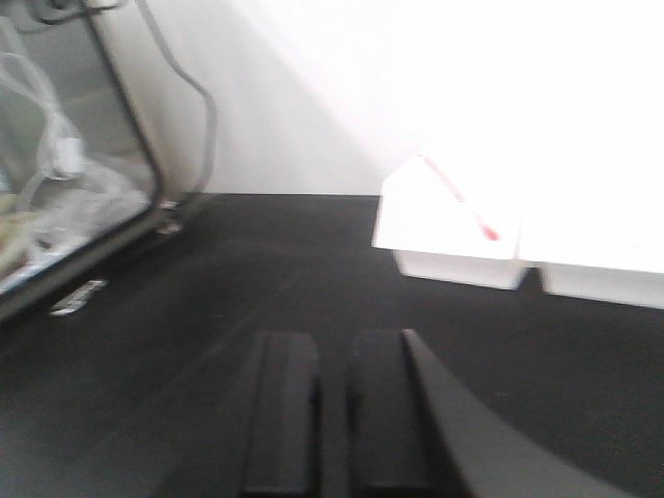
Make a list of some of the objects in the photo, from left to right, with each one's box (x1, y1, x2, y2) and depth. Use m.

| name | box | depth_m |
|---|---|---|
| small white plastic piece | [54, 137, 86, 178] | 0.825 |
| white box | [374, 157, 525, 289] | 0.593 |
| white box | [542, 262, 664, 309] | 0.441 |

